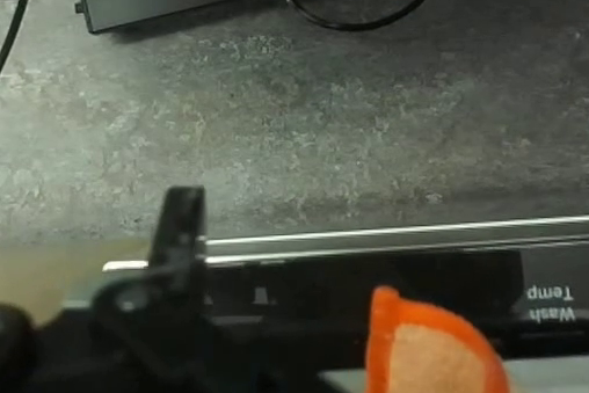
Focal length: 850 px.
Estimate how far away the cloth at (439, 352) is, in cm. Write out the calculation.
True size ≈ 2.8 cm
Opposite edges: (365, 352), (495, 352)
Size in pixels = 495 - 365 = 130 px
Depth = focal length * true size / size in pixels = 850 * 2.8 / 130 = 18.3 cm
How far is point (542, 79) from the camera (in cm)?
107.2
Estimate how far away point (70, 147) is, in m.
1.116
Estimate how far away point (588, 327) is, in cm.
25.3
